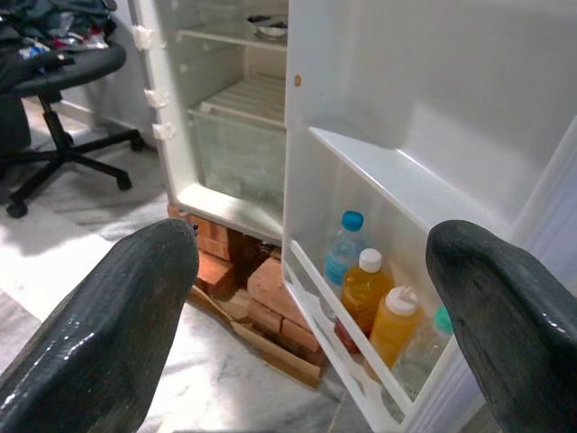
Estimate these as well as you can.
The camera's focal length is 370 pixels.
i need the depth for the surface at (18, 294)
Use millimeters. About 1002 millimeters.
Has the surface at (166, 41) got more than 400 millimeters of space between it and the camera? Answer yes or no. yes
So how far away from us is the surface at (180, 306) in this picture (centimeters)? Roughly 9.3 centimeters from the viewpoint.
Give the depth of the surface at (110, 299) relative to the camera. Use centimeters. About 6.2 centimeters from the camera.
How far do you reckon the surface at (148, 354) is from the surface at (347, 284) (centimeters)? They're about 48.3 centimeters apart.
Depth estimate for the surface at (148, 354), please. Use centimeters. It's roughly 7.3 centimeters from the lens.
